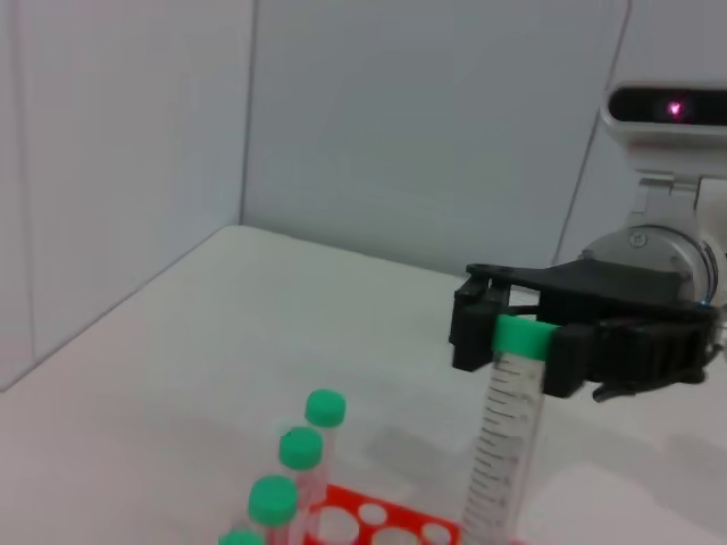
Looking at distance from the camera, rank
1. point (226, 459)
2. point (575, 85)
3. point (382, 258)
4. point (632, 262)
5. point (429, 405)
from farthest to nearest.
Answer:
point (382, 258)
point (575, 85)
point (429, 405)
point (226, 459)
point (632, 262)

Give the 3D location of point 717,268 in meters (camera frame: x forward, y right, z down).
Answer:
(0.341, 0.176, -0.003)

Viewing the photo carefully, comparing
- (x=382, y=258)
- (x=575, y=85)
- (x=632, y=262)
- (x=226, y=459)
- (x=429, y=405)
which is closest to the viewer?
(x=632, y=262)

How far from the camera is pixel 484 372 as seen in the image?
63.0 centimetres

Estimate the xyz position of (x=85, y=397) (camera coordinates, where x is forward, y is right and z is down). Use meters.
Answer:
(0.503, -0.195, 0.089)

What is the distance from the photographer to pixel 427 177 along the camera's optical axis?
0.779 metres

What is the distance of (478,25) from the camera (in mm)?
703

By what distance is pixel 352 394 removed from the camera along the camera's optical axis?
56.3 cm

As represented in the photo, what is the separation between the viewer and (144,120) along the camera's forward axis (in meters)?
0.600

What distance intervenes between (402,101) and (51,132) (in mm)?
385

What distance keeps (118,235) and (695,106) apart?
46.7cm

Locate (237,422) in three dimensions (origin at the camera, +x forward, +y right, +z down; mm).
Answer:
(507, -86, 108)

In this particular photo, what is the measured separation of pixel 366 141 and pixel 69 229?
35.5cm

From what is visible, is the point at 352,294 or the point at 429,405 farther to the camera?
the point at 352,294

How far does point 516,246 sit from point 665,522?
14.27 inches

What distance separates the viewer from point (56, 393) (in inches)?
19.75

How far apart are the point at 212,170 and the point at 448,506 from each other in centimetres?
46.5

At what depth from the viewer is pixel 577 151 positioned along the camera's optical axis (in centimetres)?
72.7

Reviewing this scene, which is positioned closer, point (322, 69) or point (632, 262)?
point (632, 262)

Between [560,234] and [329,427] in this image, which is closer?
[329,427]

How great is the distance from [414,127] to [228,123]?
20.7 centimetres

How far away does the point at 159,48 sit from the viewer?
1.955ft

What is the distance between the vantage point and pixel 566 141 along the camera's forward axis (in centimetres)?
72.6
